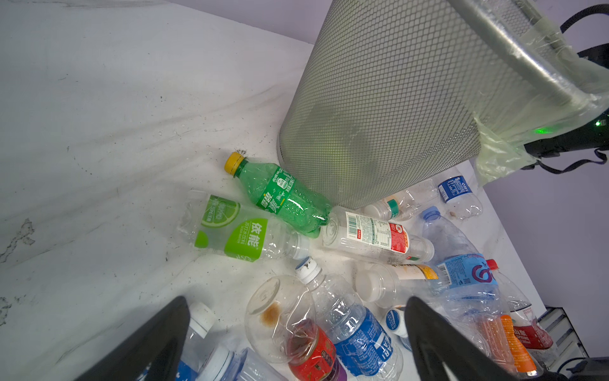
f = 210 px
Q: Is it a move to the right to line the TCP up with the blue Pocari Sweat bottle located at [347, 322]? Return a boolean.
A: True
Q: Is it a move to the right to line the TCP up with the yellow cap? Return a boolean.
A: False
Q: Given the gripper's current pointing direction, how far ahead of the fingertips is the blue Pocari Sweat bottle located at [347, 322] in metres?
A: Approximately 0.099m.
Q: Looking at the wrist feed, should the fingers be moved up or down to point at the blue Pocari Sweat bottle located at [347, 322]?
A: Down.
